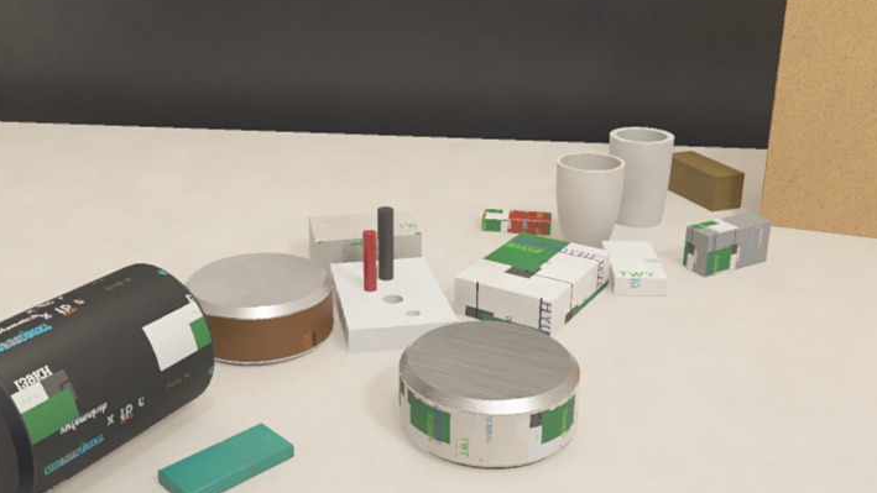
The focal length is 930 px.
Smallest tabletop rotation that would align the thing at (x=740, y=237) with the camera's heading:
59 deg
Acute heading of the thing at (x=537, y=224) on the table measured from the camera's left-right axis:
9 deg
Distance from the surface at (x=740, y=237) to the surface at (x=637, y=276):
8.6 centimetres
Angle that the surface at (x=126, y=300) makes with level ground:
24 deg
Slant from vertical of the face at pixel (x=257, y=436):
90 deg
